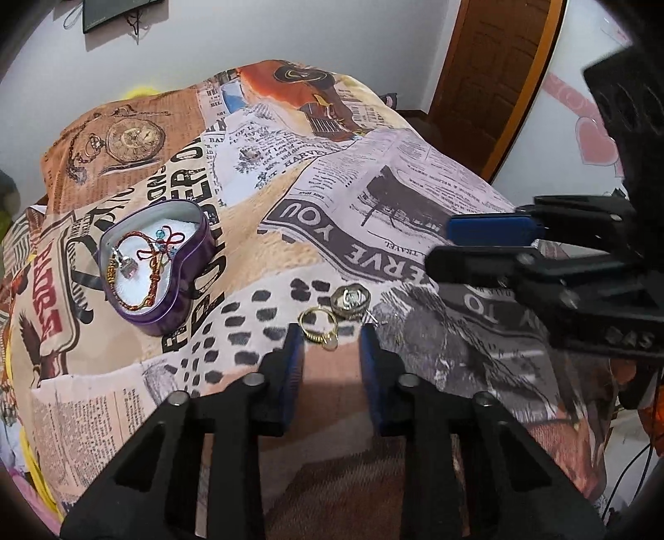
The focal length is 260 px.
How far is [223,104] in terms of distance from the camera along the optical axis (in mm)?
483

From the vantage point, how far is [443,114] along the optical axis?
5.487 ft

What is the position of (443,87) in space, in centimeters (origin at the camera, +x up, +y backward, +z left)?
(144.6, -153.3, -89.3)

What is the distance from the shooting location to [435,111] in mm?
1720

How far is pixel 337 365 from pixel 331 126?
0.396 m

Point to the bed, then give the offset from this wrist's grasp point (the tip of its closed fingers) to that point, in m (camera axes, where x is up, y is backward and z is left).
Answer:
(415,175), offset (0.141, -0.139, -0.096)

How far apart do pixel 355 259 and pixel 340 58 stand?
1622mm

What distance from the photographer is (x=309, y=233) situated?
0.162 meters

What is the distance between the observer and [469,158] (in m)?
1.640

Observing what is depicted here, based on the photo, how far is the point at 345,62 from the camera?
1.216 metres

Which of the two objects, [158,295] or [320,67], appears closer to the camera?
[158,295]

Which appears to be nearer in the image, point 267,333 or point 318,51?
point 267,333

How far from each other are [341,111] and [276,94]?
6.56 inches

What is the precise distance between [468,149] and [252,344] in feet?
6.820

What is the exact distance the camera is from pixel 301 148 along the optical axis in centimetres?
23.4

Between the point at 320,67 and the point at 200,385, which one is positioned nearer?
the point at 200,385

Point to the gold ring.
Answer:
[318, 326]

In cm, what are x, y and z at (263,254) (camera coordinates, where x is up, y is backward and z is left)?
(0.8, -15.2, 4.2)

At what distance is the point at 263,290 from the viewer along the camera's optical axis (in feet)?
0.447

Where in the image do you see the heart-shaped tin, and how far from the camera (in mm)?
[195,258], 169 mm
